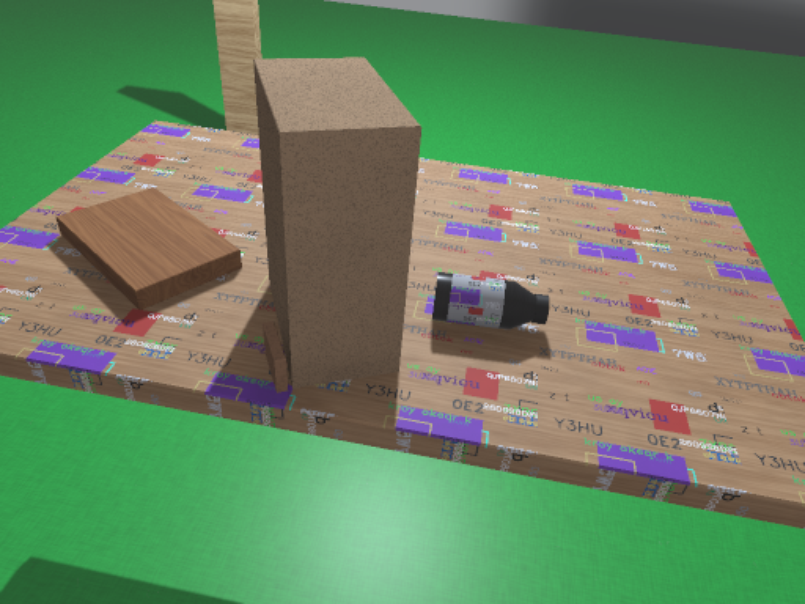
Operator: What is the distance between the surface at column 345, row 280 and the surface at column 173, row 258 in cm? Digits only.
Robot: 25.3
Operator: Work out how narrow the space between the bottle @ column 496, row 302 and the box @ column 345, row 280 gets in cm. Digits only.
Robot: 4.9
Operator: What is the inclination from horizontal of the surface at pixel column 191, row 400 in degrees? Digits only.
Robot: 89
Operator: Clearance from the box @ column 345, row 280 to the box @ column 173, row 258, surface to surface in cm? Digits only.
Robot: 4.3
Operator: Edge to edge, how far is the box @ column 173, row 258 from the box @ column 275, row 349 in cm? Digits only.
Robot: 13.3
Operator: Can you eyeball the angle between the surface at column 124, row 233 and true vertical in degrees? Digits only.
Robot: 90
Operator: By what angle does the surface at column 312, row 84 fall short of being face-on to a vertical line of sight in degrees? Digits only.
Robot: 0
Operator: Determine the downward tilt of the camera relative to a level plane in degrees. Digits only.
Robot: 37
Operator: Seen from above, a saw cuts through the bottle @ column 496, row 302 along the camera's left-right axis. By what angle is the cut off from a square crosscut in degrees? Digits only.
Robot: 86
